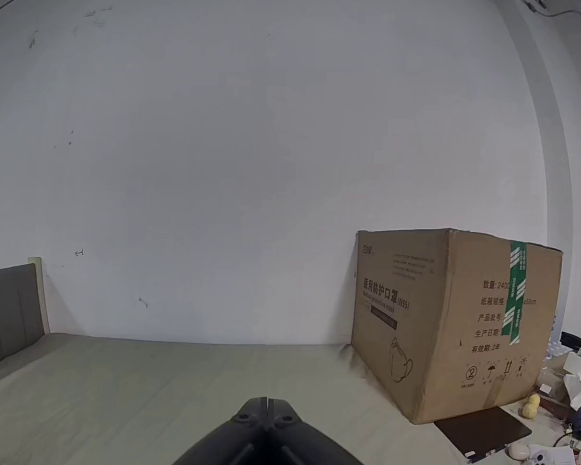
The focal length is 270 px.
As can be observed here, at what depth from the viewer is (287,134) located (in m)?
1.129

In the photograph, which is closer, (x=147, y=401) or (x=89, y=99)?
(x=147, y=401)

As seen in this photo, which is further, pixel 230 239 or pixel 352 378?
pixel 230 239

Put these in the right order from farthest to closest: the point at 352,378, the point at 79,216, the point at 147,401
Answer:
the point at 79,216
the point at 352,378
the point at 147,401

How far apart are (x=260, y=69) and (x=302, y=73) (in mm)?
185

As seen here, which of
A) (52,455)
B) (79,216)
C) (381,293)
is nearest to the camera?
(52,455)

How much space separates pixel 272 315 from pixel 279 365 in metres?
0.258

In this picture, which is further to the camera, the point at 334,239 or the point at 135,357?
the point at 334,239

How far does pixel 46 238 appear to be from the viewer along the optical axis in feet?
3.204

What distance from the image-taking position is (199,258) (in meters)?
1.075

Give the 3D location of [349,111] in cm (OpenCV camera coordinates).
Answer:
(26.7, -55.0, 116.0)

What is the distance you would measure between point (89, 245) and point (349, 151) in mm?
1222

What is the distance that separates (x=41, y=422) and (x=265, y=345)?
872 millimetres

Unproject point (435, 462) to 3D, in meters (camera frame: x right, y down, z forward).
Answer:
(0.331, 0.459, 0.383)

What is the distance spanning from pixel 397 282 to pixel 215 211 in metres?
0.737

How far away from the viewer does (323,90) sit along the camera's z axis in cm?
115.0

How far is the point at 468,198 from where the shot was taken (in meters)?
1.226

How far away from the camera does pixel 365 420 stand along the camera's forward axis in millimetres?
560

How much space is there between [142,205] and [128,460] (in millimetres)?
966

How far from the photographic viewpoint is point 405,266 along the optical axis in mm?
736

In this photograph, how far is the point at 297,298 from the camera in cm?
112.0

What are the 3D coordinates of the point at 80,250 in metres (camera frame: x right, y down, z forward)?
(-0.954, 0.037, 1.007)

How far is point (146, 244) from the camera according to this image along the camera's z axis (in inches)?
41.32
